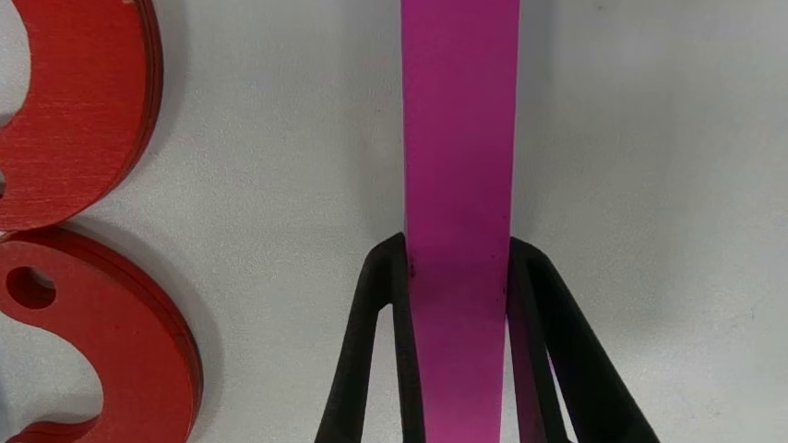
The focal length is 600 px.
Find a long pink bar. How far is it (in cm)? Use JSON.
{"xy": [459, 21], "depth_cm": 9.2}
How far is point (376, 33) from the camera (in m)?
0.11
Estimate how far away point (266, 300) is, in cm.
13.2
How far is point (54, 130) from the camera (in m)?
0.11
